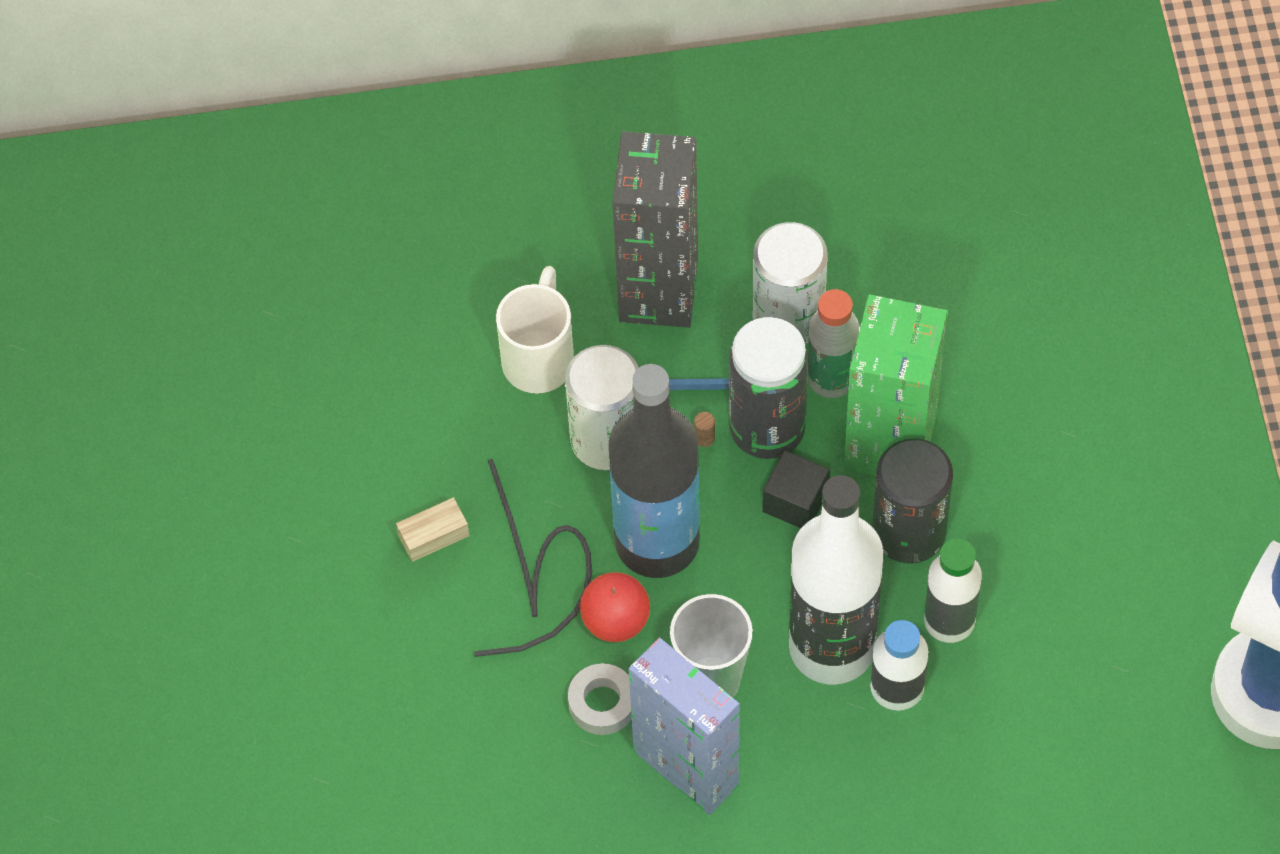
Give me the range from the camera to the jar at (768, 388).
a) 10 ft
b) 7 ft
c) 16 ft
Answer:
a
checking depth order, the block at (432, 529) or the point at (1276, 249) nearer the camera?
a) the point at (1276, 249)
b) the block at (432, 529)
Answer:
b
How far away does the bottle at (654, 481) sit from the point where this was shot?
a) 5 ft
b) 43 ft
c) 21 ft
d) 10 ft
Answer:
d
Quick one: depth of the point at (749, 756)?
a) 20 ft
b) 10 ft
Answer:
b
